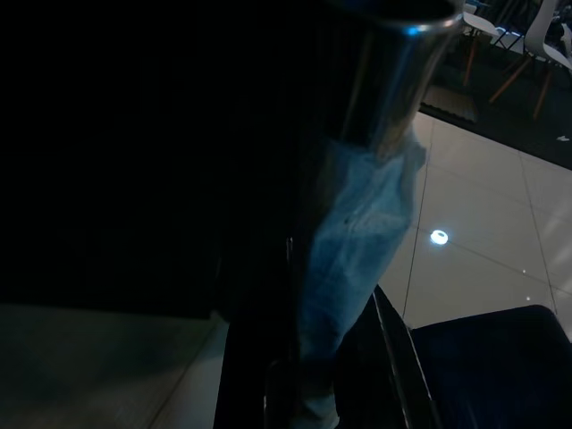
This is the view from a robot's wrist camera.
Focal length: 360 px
**Question:** Determine whether the surface at (x=321, y=413) or the surface at (x=54, y=332) is closer to the camera.
**Answer:** the surface at (x=321, y=413)

**Question:** From the camera's point of view, which is nearer: the surface at (x=121, y=385) or the surface at (x=335, y=260)?
**Answer:** the surface at (x=335, y=260)

**Question:** Need depth of the surface at (x=382, y=338) from the camera. Give it in metres.
**Answer:** about 0.068 m

**Question:** Give the depth of the surface at (x=76, y=343) relative to the camera. Give it in metres.
**Answer:** about 0.835 m

**Question:** How far away from the viewer does the surface at (x=145, y=358) sit? Give it in metres.
**Answer:** about 0.838 m

**Question:** Estimate how far the surface at (x=76, y=343) lies from the surface at (x=335, y=260) in the physical scene. Give it in metres.
**Answer:** about 0.971 m

